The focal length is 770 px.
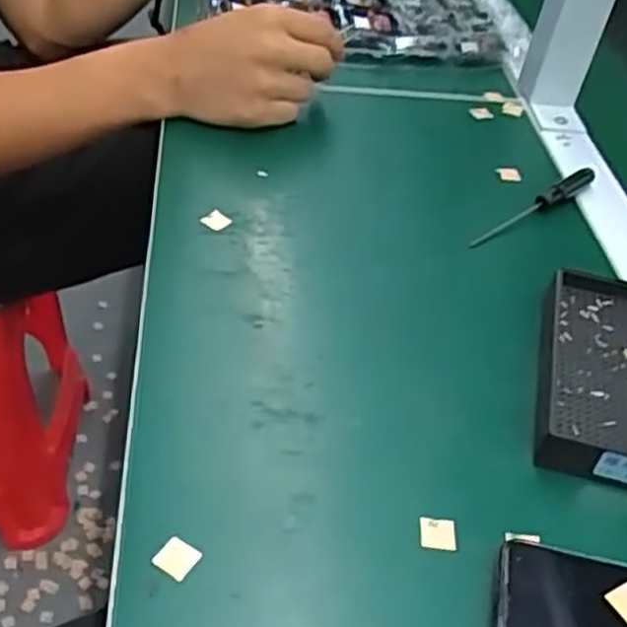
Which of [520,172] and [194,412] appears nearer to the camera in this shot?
[194,412]

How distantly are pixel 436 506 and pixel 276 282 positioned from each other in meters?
0.172

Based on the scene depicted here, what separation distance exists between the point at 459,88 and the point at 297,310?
334 millimetres

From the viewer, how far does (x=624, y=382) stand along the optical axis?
0.412m

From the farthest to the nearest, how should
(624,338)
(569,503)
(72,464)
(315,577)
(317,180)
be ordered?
(72,464), (317,180), (624,338), (569,503), (315,577)

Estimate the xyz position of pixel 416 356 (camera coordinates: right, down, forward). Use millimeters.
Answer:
(57, 24, 429)

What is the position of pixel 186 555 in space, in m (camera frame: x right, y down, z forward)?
(-0.054, 0.103, 0.322)

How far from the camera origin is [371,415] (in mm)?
390

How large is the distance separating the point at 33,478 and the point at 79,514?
0.573 ft

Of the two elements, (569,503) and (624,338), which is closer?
(569,503)

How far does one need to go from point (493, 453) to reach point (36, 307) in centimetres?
105.3

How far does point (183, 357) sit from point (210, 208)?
0.131 m

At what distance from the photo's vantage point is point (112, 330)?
4.851 ft

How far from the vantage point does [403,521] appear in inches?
13.70

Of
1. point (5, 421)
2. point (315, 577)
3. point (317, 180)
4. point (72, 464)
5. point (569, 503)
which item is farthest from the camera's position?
point (72, 464)

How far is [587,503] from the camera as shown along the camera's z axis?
37.3cm

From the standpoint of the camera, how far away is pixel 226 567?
1.051 feet

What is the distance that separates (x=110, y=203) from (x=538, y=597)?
61.0 centimetres

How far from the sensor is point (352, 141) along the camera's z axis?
0.599 meters

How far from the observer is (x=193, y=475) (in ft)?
1.164

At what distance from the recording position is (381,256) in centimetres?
49.4

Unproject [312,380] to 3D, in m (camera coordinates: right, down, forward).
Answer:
(-0.001, 0.035, 0.405)

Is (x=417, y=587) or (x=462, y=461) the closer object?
(x=417, y=587)
